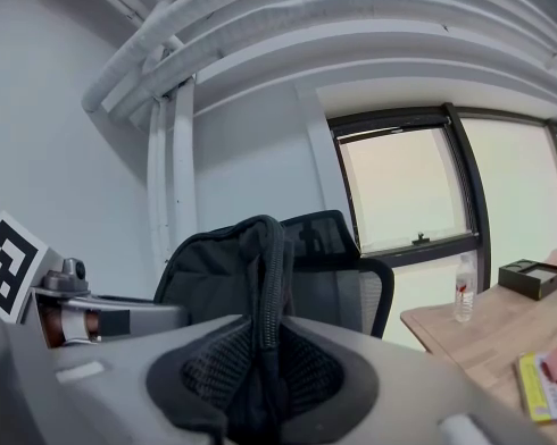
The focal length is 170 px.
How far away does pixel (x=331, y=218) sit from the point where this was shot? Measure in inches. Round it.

Pixel (x=331, y=218) sits about 21 inches away.

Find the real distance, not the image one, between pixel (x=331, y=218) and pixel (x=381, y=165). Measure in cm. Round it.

I get 68 centimetres.

